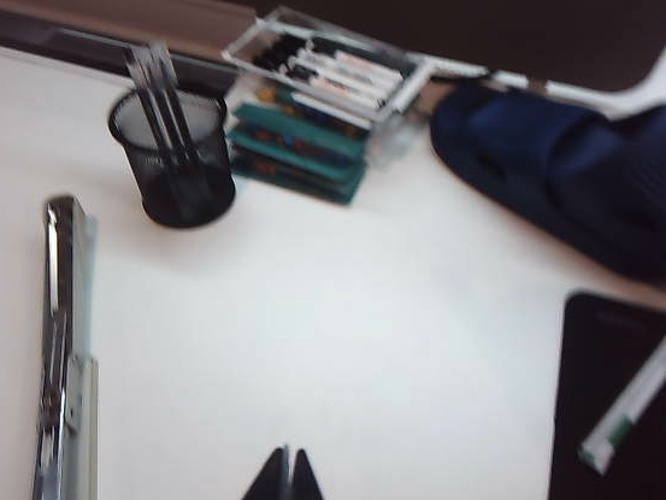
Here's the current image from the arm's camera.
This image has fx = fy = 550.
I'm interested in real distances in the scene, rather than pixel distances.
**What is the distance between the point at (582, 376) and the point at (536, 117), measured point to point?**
22.8 centimeters

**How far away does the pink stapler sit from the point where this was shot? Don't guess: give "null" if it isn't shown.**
null

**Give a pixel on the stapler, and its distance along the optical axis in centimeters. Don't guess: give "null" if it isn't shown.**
(60, 374), 37.4 centimeters

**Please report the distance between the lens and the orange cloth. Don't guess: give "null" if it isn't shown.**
null

